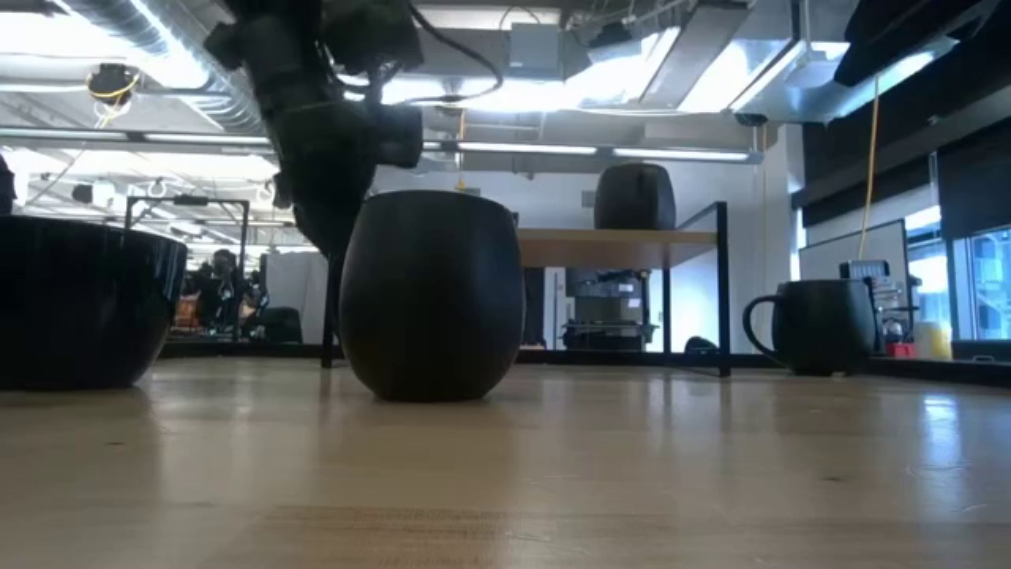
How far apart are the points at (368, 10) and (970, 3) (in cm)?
35.3
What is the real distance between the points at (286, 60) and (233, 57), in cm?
6.4
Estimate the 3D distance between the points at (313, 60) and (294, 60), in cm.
1.5
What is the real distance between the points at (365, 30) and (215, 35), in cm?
11.1
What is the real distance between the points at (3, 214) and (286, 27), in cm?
27.2
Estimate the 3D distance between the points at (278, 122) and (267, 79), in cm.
10.1
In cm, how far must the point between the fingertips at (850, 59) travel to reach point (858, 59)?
1.9
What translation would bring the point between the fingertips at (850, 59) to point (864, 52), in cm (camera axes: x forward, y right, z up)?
1.2, 1.5, 0.8
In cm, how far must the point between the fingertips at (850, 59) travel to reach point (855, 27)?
2.2
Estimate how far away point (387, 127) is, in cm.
38.5
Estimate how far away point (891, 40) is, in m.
0.260
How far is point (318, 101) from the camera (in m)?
0.302
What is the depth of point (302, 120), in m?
0.297
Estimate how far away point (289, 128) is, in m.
0.294
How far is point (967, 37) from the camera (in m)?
0.298
